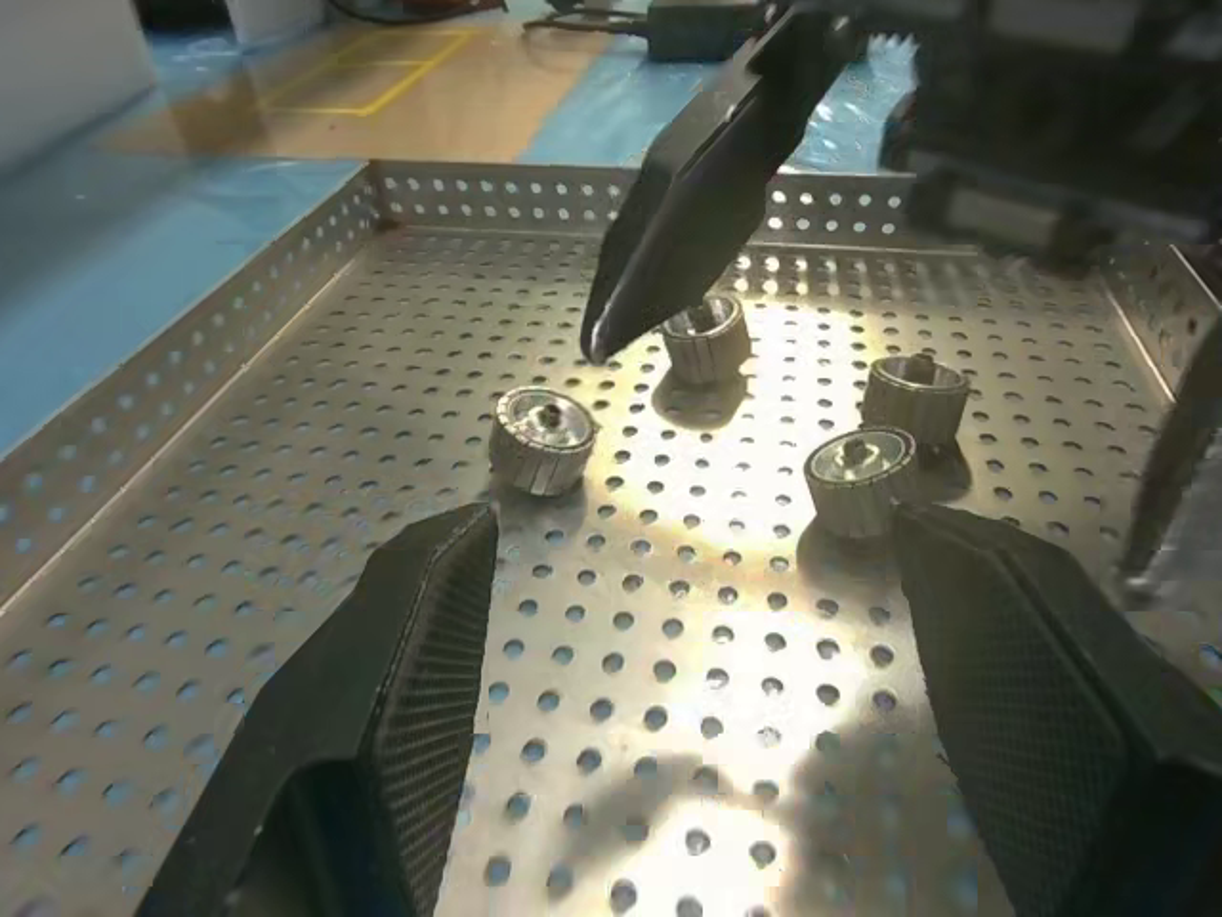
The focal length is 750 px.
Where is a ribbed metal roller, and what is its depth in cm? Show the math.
Pixel: (913, 392)
Edges: (868, 382), (963, 411)
Size in pixels = sqrt((963 - 868)**2 + (411 - 382)**2) = 99 px
Real size ~ 3.3 cm
Depth = focal length * real size / size in pixels = 750 * 3.3 / 99 = 25.0 cm
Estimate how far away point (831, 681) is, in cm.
20.3
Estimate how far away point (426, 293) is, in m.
0.386
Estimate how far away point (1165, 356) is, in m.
0.297
